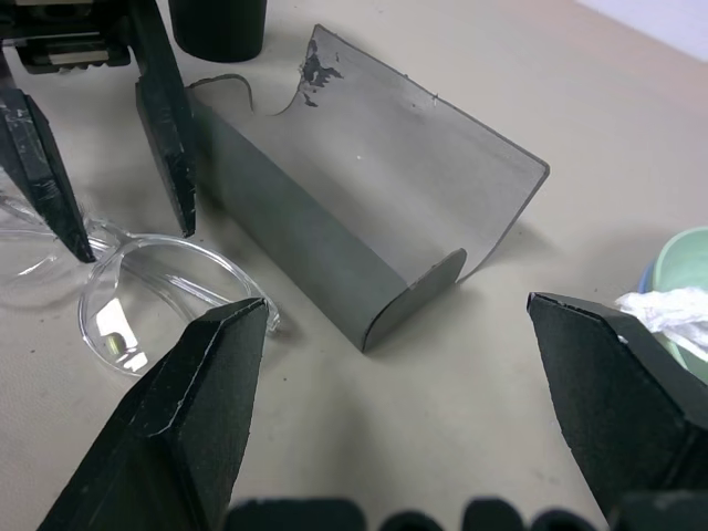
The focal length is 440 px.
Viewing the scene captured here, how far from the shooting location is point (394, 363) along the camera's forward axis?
0.538ft

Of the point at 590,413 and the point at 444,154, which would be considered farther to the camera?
the point at 444,154

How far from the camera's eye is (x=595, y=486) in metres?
0.075

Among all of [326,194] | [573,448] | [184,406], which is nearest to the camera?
[184,406]

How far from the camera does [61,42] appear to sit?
13.8cm

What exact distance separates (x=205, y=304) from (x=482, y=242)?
119mm

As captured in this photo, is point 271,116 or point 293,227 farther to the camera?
point 271,116

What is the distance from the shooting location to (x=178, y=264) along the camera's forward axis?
168 millimetres

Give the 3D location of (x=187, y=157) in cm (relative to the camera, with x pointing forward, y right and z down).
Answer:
(14.4, -5.3, -3.6)

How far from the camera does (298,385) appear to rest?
15.1cm

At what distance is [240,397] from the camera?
0.083 metres

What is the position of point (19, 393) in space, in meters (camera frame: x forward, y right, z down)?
(0.134, -0.102, 0.040)

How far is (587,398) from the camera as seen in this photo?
77 millimetres

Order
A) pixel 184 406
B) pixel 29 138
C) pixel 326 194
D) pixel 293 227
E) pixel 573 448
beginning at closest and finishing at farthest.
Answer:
pixel 184 406 → pixel 573 448 → pixel 29 138 → pixel 293 227 → pixel 326 194

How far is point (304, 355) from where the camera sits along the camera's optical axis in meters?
0.158

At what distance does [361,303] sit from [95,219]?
11.2 centimetres

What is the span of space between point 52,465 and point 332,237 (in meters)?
0.106

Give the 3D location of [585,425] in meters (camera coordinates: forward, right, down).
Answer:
(0.077, 0.043, 0.029)

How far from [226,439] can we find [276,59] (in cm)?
26.2

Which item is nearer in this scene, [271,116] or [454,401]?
[454,401]

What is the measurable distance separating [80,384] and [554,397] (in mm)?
139

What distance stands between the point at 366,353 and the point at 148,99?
4.56 inches

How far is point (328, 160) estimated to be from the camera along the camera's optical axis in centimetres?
22.1
